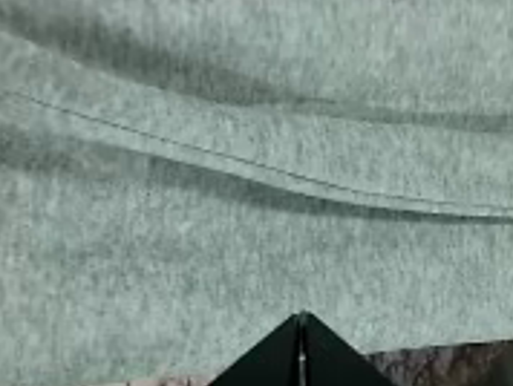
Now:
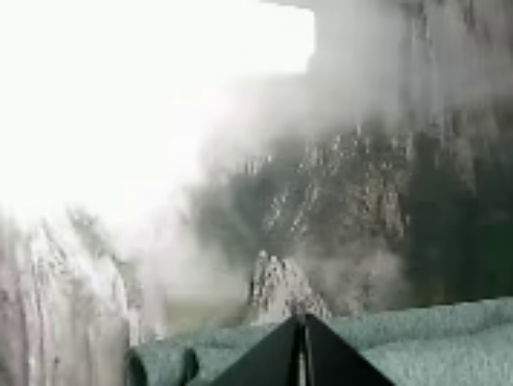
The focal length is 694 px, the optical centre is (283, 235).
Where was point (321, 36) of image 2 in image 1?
out of view
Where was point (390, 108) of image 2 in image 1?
out of view
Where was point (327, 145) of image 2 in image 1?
out of view
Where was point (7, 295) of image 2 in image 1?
out of view
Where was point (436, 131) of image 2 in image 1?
out of view
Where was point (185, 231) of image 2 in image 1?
out of view
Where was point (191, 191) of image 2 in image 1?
out of view
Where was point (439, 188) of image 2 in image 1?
out of view
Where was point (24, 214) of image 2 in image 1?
out of view
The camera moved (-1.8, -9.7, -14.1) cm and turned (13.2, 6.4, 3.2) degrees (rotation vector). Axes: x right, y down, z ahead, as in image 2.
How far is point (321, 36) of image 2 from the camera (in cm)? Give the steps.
Same point in image 1: out of view, so can't triangulate
Estimated depth ≈ 41.9 cm
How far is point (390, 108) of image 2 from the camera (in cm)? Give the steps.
Same point in image 1: out of view, so can't triangulate
Estimated depth ≈ 44.8 cm
